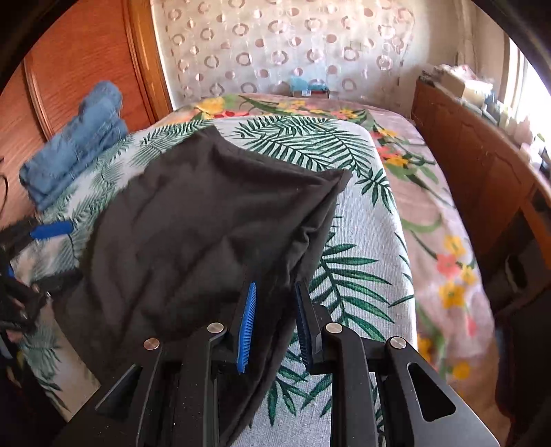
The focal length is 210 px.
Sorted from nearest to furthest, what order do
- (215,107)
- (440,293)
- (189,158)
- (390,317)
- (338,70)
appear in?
1. (390,317)
2. (189,158)
3. (440,293)
4. (215,107)
5. (338,70)

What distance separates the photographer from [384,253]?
0.133m

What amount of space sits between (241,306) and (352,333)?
5.0cm

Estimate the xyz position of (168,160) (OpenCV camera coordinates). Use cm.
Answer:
(-11.7, -8.3, 20.6)

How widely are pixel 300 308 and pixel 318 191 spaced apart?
0.099 m

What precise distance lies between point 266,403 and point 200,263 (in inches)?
3.72

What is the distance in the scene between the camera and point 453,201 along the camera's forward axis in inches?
21.93

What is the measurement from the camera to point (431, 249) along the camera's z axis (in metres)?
0.426

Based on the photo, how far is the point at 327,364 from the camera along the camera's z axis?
0.065 metres

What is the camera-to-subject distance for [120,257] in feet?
0.460

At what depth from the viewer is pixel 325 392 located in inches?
3.36

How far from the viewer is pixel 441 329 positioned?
30.4 centimetres

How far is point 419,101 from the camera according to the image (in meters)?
1.241

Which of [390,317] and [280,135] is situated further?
[280,135]

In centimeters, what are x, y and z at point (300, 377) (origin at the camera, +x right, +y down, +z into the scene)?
(1.4, 7.4, 9.2)

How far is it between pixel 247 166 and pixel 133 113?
1249 millimetres

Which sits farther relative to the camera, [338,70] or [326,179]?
[338,70]

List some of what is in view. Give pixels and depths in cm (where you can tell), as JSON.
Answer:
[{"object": "wooden wardrobe", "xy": [69, 69]}, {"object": "floral blanket", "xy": [430, 206], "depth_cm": 51.4}]
